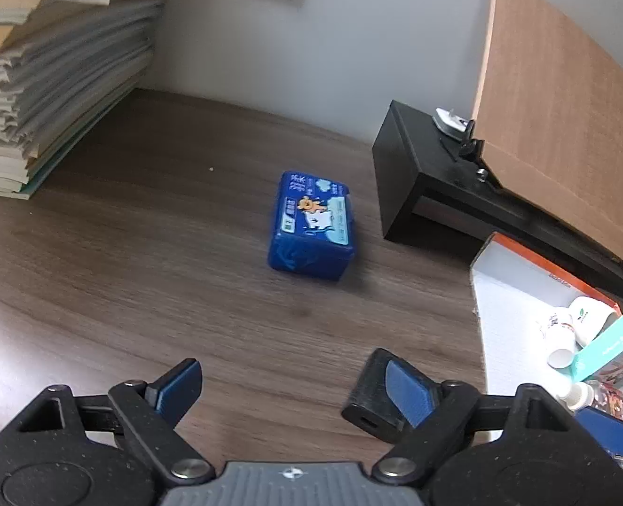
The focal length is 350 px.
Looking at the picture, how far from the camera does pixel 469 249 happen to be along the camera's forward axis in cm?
35.5

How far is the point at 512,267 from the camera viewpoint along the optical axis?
315 millimetres

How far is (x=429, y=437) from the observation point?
0.229 ft

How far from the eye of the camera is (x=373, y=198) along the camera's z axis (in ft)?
1.195

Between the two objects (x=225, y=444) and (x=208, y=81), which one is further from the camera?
(x=208, y=81)

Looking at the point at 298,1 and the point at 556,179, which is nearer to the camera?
the point at 556,179

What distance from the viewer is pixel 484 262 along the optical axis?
1.046ft

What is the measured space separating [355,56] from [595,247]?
38.6 cm

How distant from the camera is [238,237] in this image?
26.6 cm

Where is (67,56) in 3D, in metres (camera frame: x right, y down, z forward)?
(-0.199, -0.172, 0.206)

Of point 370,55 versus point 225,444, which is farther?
point 370,55

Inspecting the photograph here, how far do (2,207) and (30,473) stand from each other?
28.1 centimetres

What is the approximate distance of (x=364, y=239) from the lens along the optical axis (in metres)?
0.311

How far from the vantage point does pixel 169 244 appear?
0.241 meters

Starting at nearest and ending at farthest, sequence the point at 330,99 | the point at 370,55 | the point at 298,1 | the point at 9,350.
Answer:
1. the point at 9,350
2. the point at 298,1
3. the point at 370,55
4. the point at 330,99

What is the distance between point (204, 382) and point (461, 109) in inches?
17.81

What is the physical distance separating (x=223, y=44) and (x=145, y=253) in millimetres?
327

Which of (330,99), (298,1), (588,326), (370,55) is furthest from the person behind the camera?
(330,99)

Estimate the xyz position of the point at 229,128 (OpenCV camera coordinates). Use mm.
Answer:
(-95, -149, 388)

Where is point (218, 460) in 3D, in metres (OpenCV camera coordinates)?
(-0.047, 0.105, 0.150)

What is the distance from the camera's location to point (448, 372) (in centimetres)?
23.3

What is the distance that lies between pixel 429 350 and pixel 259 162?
0.242m

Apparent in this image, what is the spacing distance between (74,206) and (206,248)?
12.3cm
